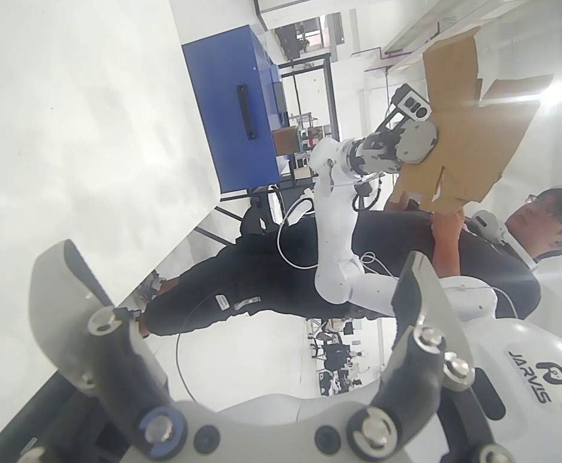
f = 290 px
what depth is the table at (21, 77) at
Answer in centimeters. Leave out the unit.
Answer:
25.5
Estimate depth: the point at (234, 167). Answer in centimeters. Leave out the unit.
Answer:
81.4
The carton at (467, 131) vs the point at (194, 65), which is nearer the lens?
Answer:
carton at (467, 131)
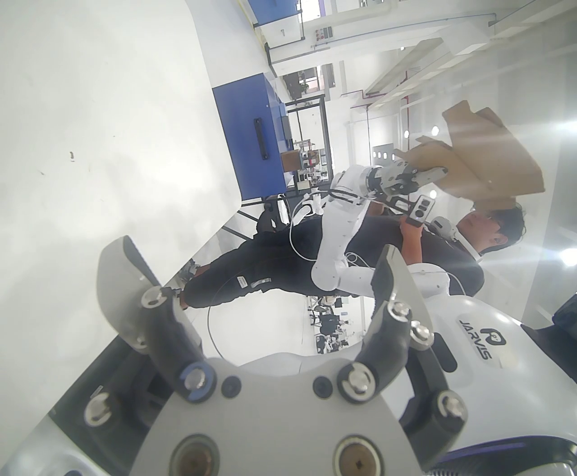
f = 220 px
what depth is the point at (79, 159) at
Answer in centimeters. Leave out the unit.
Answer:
23.9
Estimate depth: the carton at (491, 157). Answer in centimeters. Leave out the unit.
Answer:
28.1
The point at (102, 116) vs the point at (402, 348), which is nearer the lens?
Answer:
point at (402, 348)
